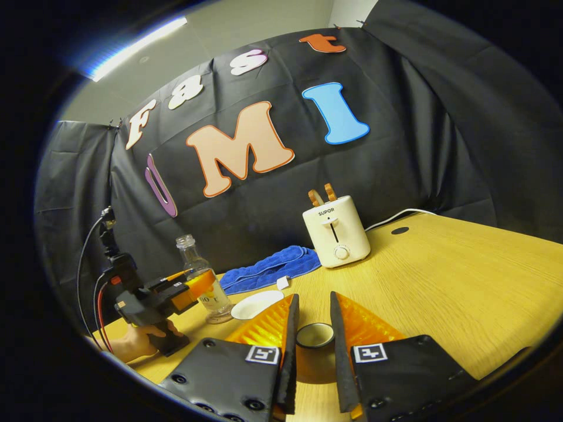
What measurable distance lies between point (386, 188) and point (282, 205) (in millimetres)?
394

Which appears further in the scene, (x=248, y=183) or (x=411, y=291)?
(x=248, y=183)

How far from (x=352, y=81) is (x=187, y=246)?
2.981 ft

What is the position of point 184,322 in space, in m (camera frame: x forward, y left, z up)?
(0.334, 0.255, -0.297)

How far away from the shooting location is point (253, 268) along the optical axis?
1.947ft

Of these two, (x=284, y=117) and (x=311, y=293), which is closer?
(x=311, y=293)

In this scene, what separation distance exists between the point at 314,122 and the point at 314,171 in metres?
0.228

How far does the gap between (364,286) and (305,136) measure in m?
0.609

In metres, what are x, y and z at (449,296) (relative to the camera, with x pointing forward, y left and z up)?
(0.134, -0.197, -0.119)

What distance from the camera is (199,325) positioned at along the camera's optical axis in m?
0.308

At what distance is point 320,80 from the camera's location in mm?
633

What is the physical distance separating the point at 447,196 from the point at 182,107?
4.478ft

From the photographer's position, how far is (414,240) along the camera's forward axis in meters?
0.369

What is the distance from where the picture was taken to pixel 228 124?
0.713 m

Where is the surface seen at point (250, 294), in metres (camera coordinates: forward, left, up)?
(0.440, 0.089, -0.243)

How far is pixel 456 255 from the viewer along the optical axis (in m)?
0.206

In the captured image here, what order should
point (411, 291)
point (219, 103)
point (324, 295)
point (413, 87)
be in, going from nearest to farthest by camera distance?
point (411, 291) → point (324, 295) → point (413, 87) → point (219, 103)

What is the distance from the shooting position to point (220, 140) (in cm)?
71.7

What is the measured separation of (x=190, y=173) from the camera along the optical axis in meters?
0.753

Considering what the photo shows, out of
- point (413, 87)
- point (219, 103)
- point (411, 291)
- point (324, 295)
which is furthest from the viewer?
point (219, 103)

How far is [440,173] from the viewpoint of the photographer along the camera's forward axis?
0.517m

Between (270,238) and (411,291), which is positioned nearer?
(411,291)

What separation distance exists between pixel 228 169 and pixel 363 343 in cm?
75.4
